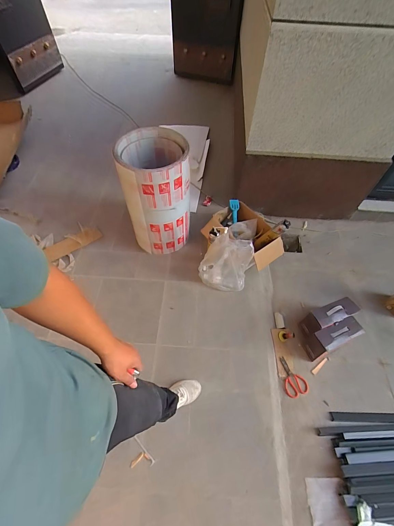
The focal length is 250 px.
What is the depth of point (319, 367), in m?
1.38
